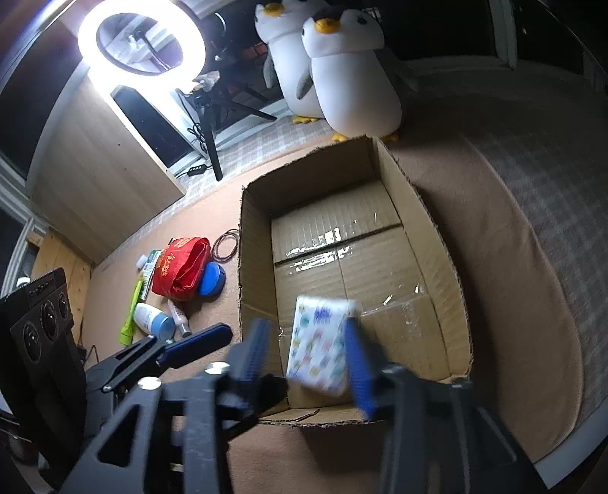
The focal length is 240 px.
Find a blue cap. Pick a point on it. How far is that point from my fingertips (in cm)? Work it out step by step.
Where the fingertips would meet: at (307, 328), depth ≈ 12.9 cm
Blue cap: at (214, 275), depth ≈ 30.3 cm
Ahead = object depth − fingertip depth = 30.3 − 12.9 = 17.4 cm
Right of the fingertips ≈ -12.5 cm
Down from the fingertips ≈ -2.1 cm
Distance = √(ahead² + right² + down²) = √(17.4² + (-12.5)² + (-2.1)²) = 21.5 cm
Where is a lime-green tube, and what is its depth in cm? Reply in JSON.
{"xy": [125, 338], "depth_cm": 33.9}
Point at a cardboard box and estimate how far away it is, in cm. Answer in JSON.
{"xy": [336, 224], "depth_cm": 26.6}
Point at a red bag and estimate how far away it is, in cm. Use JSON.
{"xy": [180, 265], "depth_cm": 29.6}
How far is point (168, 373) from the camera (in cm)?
28.7
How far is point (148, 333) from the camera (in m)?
0.31
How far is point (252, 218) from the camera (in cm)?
26.8
